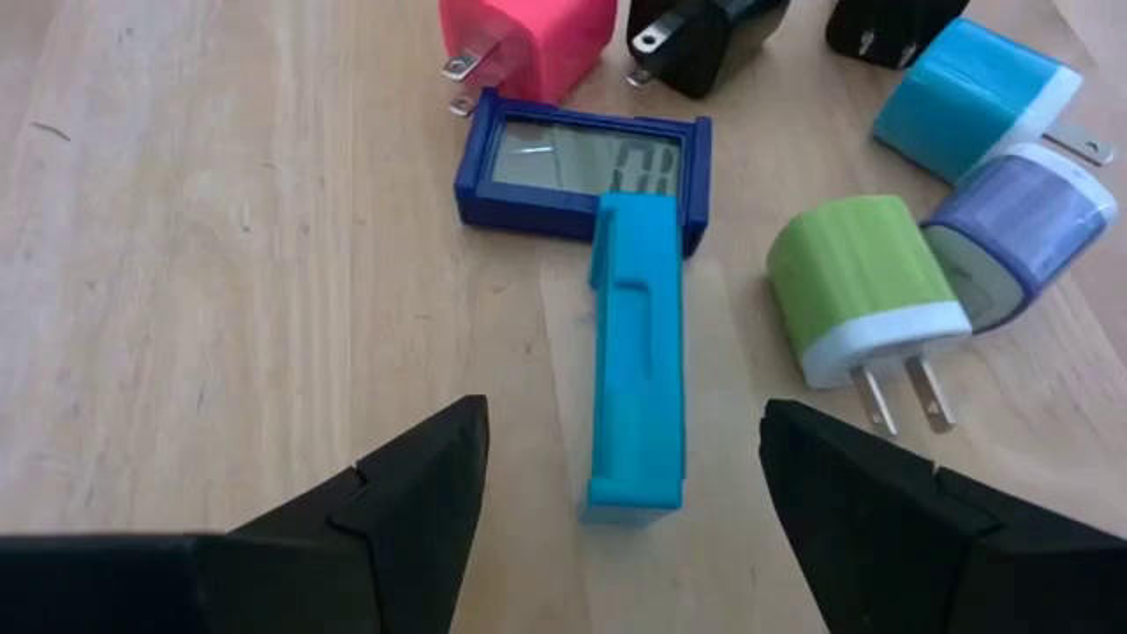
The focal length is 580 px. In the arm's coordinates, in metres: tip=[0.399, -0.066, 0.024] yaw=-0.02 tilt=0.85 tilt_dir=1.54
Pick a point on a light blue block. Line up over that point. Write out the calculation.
Light blue block: pixel (636, 258)
Going straight down, the gripper lands at: (622, 419)
Gap right in the image ~ 0.003 m
Gap up in the image ~ 0.028 m
Image right, in the arm's axes = (cos(yaw), sin(yaw)) = (cos(-0.02), sin(-0.02)) = (1.000, -0.020)
Image up, in the arm's axes = (-sin(yaw), cos(yaw)) = (0.020, 1.000)
Move = gap right * image right + gap up * image up = 0.003 * (1.000, -0.020) + 0.028 * (0.020, 1.000) = (0.004, 0.028) m
Target = tip + move = (0.399, -0.066) + (0.004, 0.028) = (0.403, -0.038) m
Distance to move = sqrt(0.004**2 + 0.028**2) = 0.028 m
Lined up already (within 0.02 m)? 0.028 >= 0.02, so no
